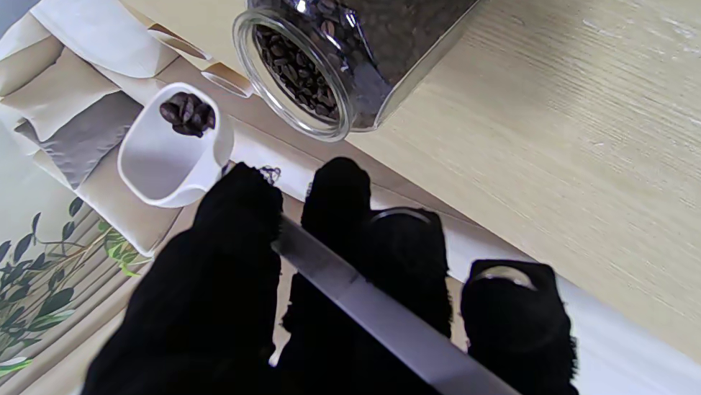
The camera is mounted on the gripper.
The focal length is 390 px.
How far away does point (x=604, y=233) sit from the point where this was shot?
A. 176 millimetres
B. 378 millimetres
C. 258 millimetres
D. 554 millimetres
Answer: B
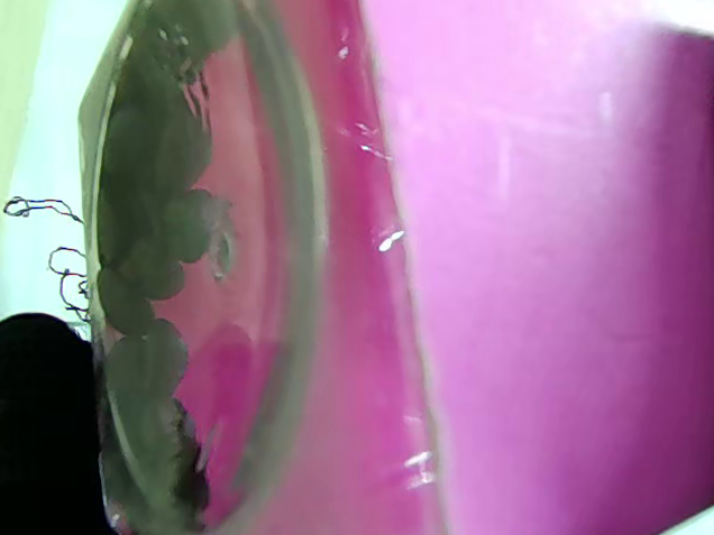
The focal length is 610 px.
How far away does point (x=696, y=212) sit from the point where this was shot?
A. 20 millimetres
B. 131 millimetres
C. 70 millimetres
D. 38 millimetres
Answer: C
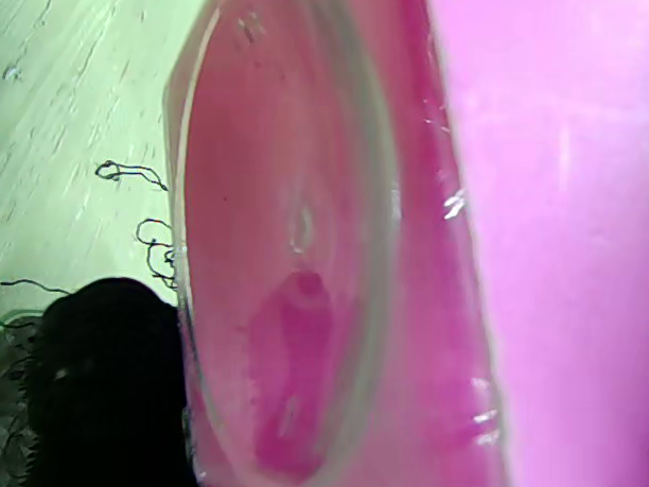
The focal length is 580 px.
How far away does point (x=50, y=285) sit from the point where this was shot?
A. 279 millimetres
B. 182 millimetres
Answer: A
